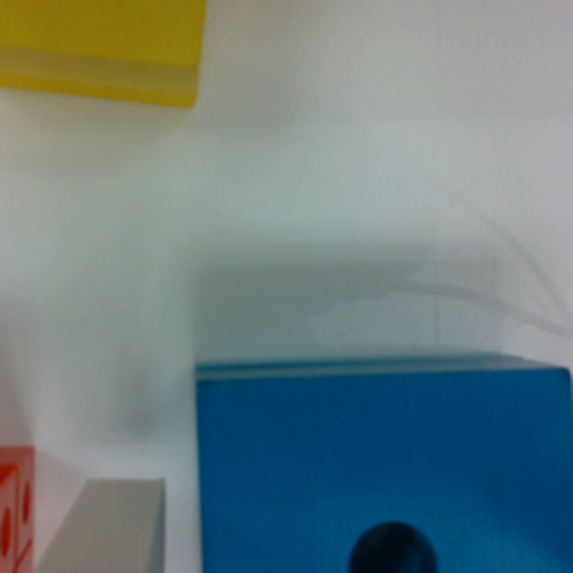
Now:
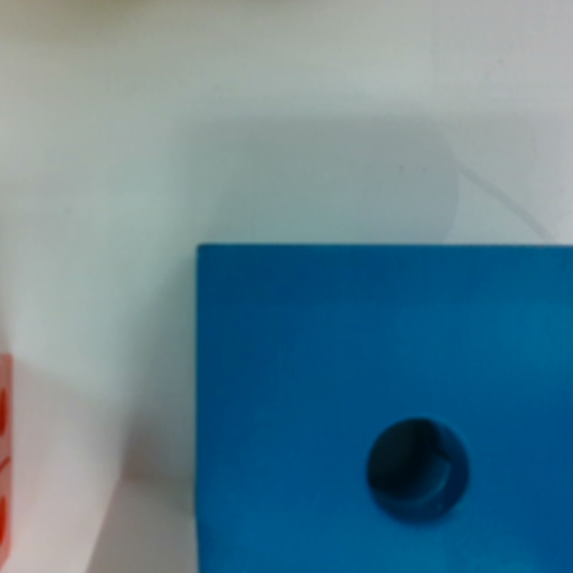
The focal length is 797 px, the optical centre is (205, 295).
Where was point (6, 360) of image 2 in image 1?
[30, 454]
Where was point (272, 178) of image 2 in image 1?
[264, 291]
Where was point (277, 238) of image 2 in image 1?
[268, 344]
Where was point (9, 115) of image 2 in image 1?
[34, 237]
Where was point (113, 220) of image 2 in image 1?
[124, 328]
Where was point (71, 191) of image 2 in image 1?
[88, 303]
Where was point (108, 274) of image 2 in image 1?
[119, 376]
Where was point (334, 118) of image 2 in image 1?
[319, 239]
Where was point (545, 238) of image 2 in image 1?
[506, 345]
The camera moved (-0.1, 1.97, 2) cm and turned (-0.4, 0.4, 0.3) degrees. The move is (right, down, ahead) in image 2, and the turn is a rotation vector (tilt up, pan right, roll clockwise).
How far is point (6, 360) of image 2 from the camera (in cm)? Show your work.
Same point in image 1: (30, 454)
Lens distortion: small
Without the rotation = (30, 454) rotated by (0.4, -0.4, -0.3) degrees = (25, 449)
Disparity in y = 449 - 360 = 89 px
Pixels from centre = 449 - 295 = 154 px
Depth = (focal length * move down - pixels from centre * move ahead) / disparity = (797 * 1.97 - 154 * 2) / 89 = (1570.09 - 308) / 89 = 1262.09 / 89 = 14.2 cm
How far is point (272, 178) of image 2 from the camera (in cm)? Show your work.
Same point in image 1: (264, 291)
Lens distortion: small
Without the rotation = (264, 291) rotated by (0.4, -0.4, -0.3) degrees = (258, 285)
Disparity in y = 285 - 178 = 107 px
Pixels from centre = 285 - 295 = -10 px
Depth = (focal length * move down - pixels from centre * move ahead) / disparity = (797 * 1.97 - (-10) * 2) / 107 = (1570.09 - (-20)) / 107 = 1590.09 / 107 = 14.9 cm
